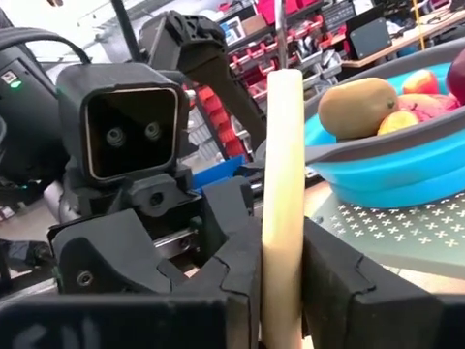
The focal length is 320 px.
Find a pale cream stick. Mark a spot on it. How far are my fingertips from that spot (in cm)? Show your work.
Where the fingertips would meet: at (275, 229), depth ≈ 10.9 cm
Pale cream stick: at (285, 168), depth ≈ 8.0 cm
Ahead = object depth - fingertip depth = 8.0 - 10.9 = -2.9 cm
Right of the fingertips ≈ 0.0 cm
Down from the fingertips ≈ -2.1 cm
Distance = sqrt(ahead^2 + right^2 + down^2) = sqrt((-2.9)^2 + 0.0^2 + (-2.1)^2) = 3.6 cm
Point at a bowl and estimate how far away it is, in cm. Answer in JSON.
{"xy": [401, 169], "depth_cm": 20.8}
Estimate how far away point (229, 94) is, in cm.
53.2
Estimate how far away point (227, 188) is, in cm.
15.2
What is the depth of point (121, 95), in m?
0.133
